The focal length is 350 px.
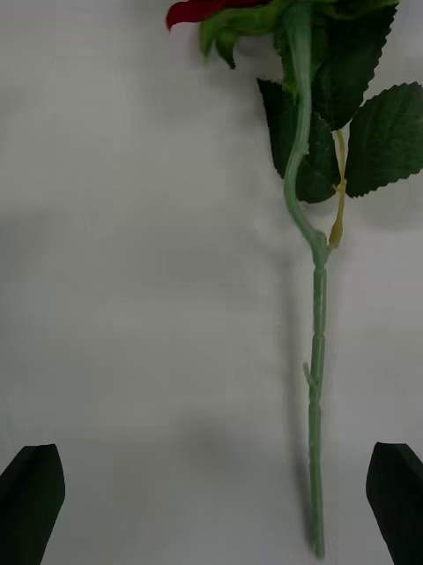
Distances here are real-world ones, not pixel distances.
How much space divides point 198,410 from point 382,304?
106mm

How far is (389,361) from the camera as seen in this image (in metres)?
0.16

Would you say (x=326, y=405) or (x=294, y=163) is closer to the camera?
(x=294, y=163)

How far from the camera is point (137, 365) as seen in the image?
0.604 ft

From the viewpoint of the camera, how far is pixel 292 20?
12.0cm

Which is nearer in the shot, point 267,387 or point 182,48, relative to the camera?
point 182,48

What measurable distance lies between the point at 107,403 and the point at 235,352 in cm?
7.8

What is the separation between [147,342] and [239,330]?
0.158ft

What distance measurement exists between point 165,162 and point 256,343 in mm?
97

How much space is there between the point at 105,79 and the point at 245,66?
6.5 cm

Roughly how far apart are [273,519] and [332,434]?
61 millimetres

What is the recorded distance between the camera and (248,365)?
17.5 cm

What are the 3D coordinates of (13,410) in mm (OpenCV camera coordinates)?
(-113, 74, 201)

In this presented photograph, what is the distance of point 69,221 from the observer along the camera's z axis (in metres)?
0.17

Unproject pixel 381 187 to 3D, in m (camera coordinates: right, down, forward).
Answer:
(0.076, -0.042, 0.150)

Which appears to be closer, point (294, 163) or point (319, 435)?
point (294, 163)

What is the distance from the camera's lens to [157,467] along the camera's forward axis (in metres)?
0.19

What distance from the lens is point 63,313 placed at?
7.28 inches

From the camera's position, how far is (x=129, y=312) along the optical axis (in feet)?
0.59

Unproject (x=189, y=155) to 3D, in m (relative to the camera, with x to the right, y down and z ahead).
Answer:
(-0.008, -0.059, 0.160)

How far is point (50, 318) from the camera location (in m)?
0.19
